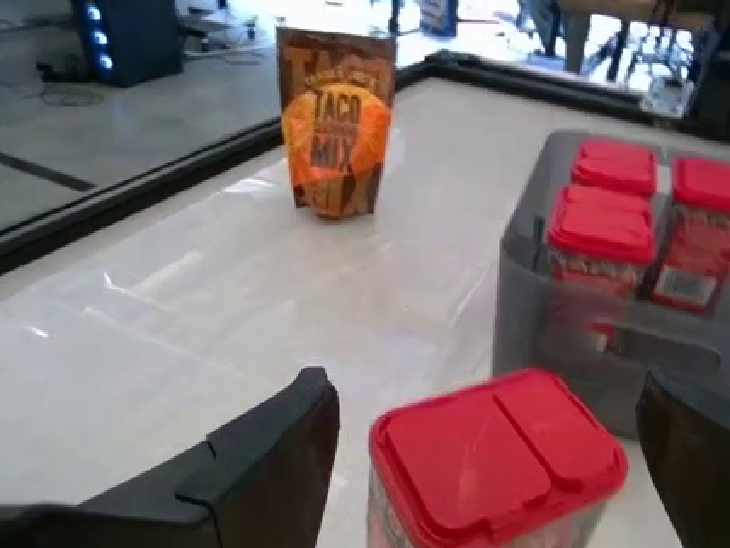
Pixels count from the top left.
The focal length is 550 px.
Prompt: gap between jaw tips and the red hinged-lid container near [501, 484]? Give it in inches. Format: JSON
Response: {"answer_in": 1.8}

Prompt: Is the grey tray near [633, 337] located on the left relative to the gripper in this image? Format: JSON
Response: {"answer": false}

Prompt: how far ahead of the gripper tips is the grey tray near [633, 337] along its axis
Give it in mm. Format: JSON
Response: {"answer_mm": 124}

